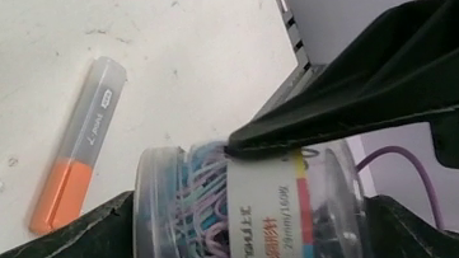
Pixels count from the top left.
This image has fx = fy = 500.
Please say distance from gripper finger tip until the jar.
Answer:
2.8 centimeters.
